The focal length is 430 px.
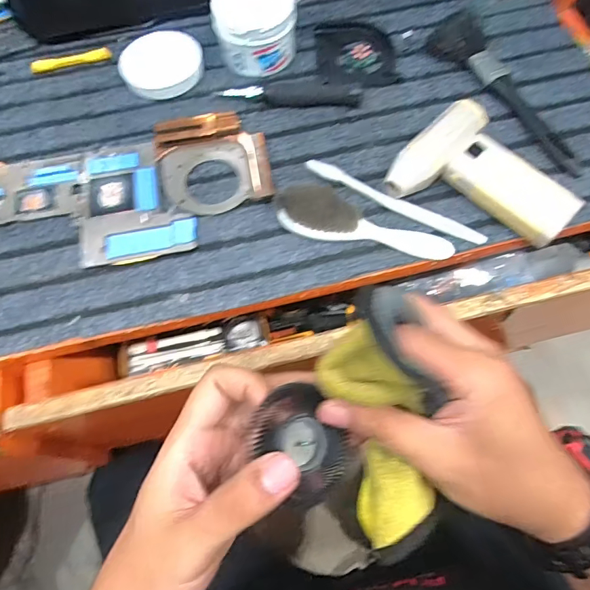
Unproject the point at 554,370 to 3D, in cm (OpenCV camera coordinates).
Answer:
(73.0, 21.3, 122.2)

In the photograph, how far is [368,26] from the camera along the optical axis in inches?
18.79

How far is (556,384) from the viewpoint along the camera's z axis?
1.234 metres

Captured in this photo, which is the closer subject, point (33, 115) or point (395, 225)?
point (395, 225)

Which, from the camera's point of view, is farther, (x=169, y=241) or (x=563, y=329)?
(x=563, y=329)

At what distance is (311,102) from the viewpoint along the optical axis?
0.436 meters

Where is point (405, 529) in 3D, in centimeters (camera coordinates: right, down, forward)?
(5.5, 11.8, 21.8)

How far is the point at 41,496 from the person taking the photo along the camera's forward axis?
3.380 ft

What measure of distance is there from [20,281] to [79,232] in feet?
0.201

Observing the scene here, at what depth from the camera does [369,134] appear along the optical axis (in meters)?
0.415

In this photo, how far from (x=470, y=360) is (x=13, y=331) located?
0.340m

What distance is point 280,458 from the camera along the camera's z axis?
0.640 ft

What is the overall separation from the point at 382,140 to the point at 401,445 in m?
0.296

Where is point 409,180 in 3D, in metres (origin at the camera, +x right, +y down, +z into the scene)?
(0.095, -0.095, 0.362)

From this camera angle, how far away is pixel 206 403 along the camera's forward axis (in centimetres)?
22.4

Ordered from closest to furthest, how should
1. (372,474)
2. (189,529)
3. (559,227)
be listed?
(189,529)
(372,474)
(559,227)

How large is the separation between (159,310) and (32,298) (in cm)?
10.6

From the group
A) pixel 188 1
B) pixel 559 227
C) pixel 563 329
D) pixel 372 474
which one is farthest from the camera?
pixel 563 329

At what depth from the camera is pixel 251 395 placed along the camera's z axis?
0.222 m

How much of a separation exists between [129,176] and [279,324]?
8.21 inches

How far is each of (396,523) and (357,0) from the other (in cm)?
52.4

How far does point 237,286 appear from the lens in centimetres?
35.7

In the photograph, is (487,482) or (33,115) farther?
(33,115)
